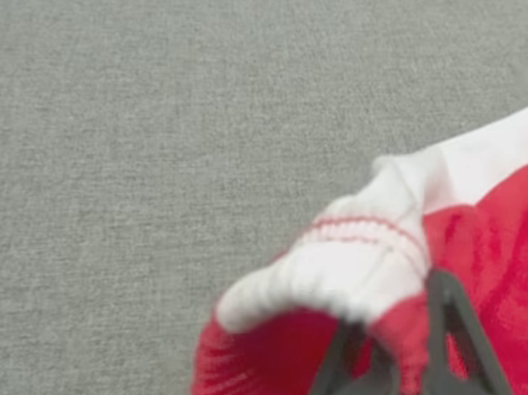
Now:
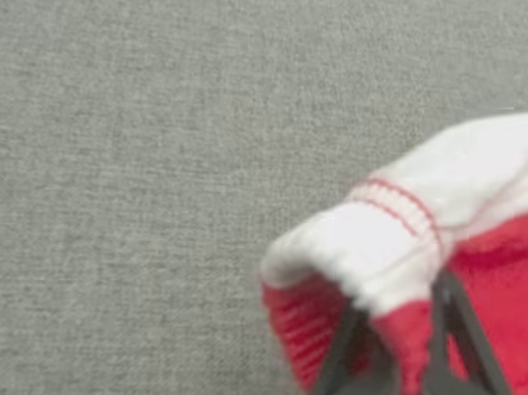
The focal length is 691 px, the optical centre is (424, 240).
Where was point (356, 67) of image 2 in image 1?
[300, 74]
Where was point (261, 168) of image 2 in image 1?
[223, 153]
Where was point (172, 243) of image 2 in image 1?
[157, 209]
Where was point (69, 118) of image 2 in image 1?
[78, 135]
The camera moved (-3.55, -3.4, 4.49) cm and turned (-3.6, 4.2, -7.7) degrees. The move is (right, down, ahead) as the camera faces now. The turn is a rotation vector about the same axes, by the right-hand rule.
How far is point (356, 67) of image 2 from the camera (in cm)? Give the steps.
Match in image 1: (300, 74)
Lens distortion: small
Corrected for the turn = (300, 74) rotated by (3.6, -4.2, 7.7) degrees = (272, 5)
Parallax in x = 272 - 356 = -84 px
Pixels from centre = 272 - 424 = -152 px
Depth = (focal length · move right - pixels from centre · move ahead) / parallax = (691 · (-3.55) - (-152) · 4.49) / (-84) = (-2453.05 - (-682.48)) / (-84) = -1770.57 / (-84) = 21.1 cm
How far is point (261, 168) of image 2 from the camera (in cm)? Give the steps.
Match in image 1: (223, 153)
Lens distortion: small
Corrected for the turn = (223, 153) rotated by (3.6, -4.2, 7.7) degrees = (181, 75)
Parallax in y = 75 - 168 = -93 px
Pixels from centre = 75 - 240 = -165 px
Depth = (focal length · move down - pixels from centre · move ahead) / parallax = (691 · (-3.4) - (-165) · 4.49) / (-93) = (-2349.4 - (-740.85)) / (-93) = -1608.55 / (-93) = 17.3 cm
